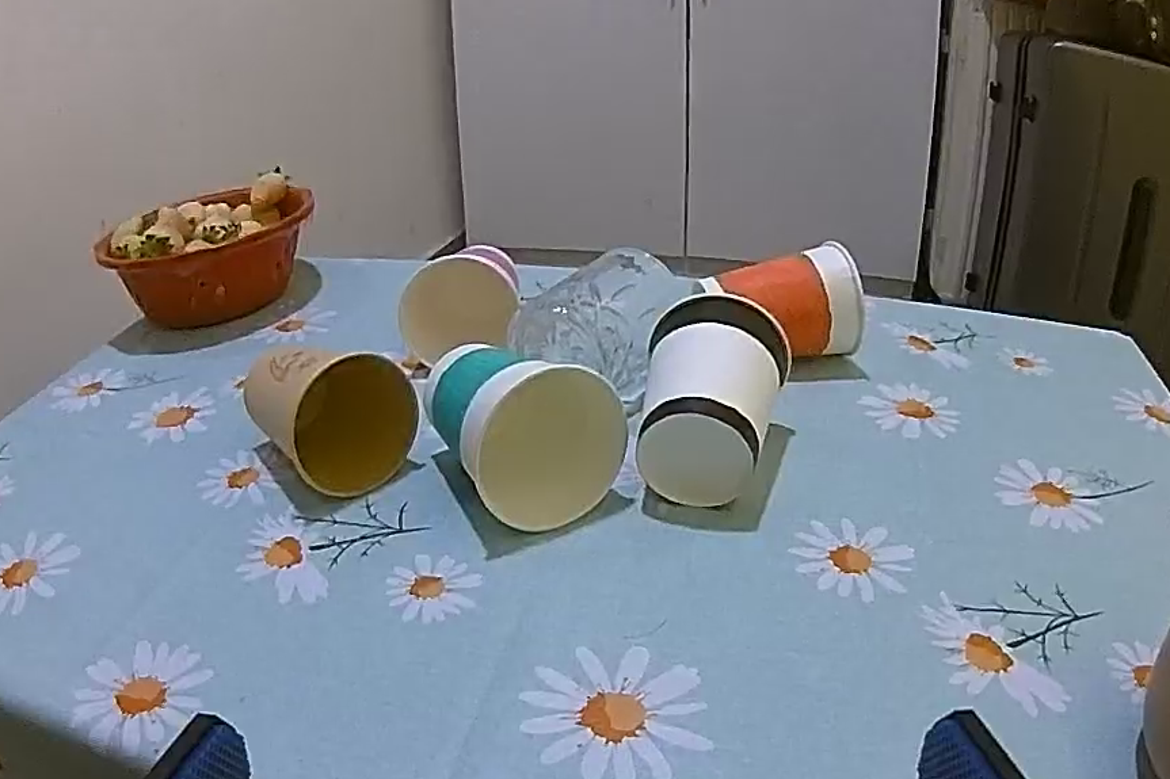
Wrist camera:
Operator: Check whether the black-banded paper cup at (x=721, y=362) measures more than 84 millimetres from side to side.
Robot: no
Operator: camera to the black-banded paper cup at (x=721, y=362) distance pls
Roughly is fine. Spell it out.
Robot: three hundred seventy-four millimetres
